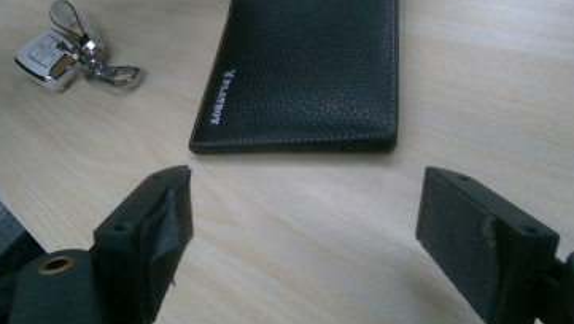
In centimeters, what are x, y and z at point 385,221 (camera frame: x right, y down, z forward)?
(4.0, 2.4, 14.1)

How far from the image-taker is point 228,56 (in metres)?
0.191

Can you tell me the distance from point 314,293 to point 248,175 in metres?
0.063

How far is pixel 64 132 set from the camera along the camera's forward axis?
0.221m

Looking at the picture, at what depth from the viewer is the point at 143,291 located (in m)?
0.066

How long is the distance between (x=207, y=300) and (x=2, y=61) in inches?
11.79

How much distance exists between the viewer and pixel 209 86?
7.37 inches

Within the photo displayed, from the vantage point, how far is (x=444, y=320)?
0.393 feet

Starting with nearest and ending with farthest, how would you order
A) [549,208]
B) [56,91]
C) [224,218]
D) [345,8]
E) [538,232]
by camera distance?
1. [538,232]
2. [549,208]
3. [224,218]
4. [345,8]
5. [56,91]

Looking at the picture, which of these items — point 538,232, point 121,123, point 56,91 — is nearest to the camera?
point 538,232

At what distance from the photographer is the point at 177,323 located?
0.142m

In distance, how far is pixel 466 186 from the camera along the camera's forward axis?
8.4 centimetres

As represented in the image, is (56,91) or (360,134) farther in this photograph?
(56,91)

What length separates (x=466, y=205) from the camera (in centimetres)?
7.9

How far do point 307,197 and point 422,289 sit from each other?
0.058 metres

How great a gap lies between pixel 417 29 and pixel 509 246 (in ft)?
0.490

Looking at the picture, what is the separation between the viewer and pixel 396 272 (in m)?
0.131

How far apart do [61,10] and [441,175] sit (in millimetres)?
313

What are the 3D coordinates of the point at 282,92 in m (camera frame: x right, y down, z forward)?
(-0.002, -0.033, 0.168)

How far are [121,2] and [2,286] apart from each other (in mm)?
288

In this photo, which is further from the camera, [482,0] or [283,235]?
[482,0]

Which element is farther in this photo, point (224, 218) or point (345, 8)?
point (345, 8)

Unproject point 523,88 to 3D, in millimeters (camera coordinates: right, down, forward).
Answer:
(103, -32, 154)
